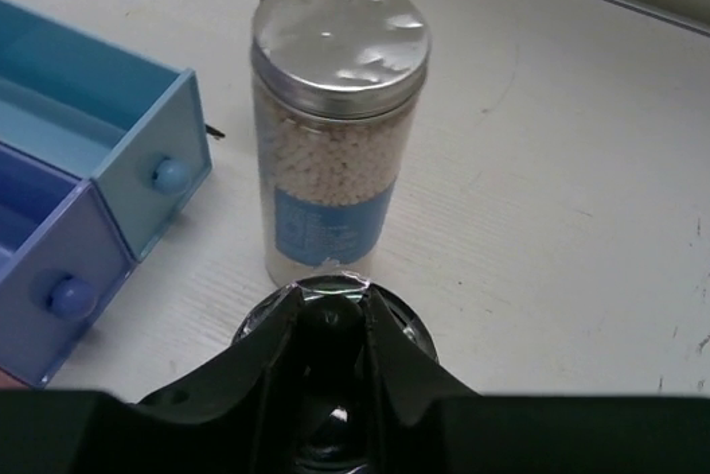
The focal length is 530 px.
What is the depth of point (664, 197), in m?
0.343
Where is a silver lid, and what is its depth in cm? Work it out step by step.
Pixel: (339, 41)
Opposite edges: (253, 46), (429, 46)
Apparent span = 429 − 253 = 176 px
Physical span ≈ 5.5 cm
Depth = focal length × physical span / apparent span = 530 × 5.5 / 176 = 16.6 cm
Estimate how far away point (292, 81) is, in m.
0.156
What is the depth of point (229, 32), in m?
0.376
